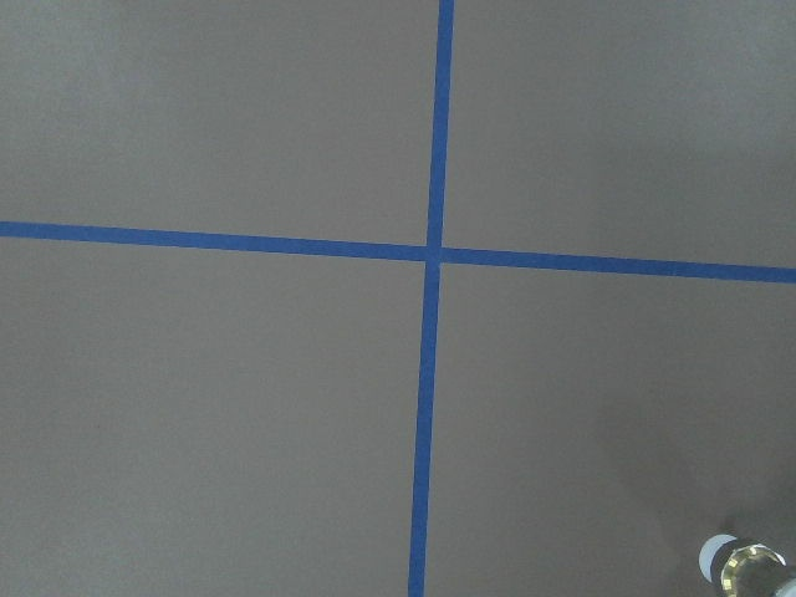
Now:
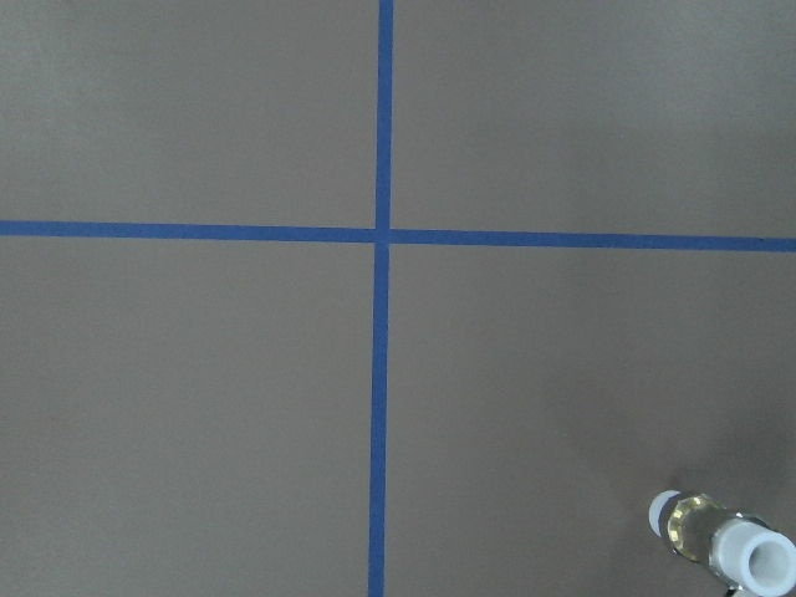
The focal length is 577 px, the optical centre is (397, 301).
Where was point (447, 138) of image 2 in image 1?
[506, 153]
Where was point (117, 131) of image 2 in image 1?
[168, 136]
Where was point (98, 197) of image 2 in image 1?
[148, 203]
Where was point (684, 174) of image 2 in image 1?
[759, 200]
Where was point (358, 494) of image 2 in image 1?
[398, 519]
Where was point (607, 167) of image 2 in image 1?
[676, 189]
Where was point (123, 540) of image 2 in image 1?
[162, 550]
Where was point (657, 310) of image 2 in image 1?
[721, 344]
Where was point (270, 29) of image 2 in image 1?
[327, 33]
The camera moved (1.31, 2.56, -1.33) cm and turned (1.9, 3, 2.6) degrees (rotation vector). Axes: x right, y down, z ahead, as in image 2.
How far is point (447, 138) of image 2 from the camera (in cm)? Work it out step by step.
In image 1: (506, 153)
Lens distortion: small
Corrected for the turn = (506, 153) rotated by (-1.9, -3, -2.6) degrees = (468, 170)
Disparity in y = 170 - 138 = 32 px
Pixels from centre = 170 - 301 = -131 px
Depth = (focal length × move down - pixels from centre × move ahead) / disparity = (577 × 2.56 - (-131) × (-1.33)) / 32 = (1477.12 - 174.23) / 32 = 1302.89 / 32 = 40.7 cm
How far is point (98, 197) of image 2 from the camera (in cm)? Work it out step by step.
In image 1: (148, 203)
Lens distortion: small
Corrected for the turn = (148, 203) rotated by (-1.9, -3, -2.6) degrees = (109, 233)
Disparity in y = 233 - 197 = 36 px
Pixels from centre = 233 - 301 = -68 px
Depth = (focal length × move down - pixels from centre × move ahead) / disparity = (577 × 2.56 - (-68) × (-1.33)) / 36 = (1477.12 - 90.44) / 36 = 1386.68 / 36 = 38.5 cm
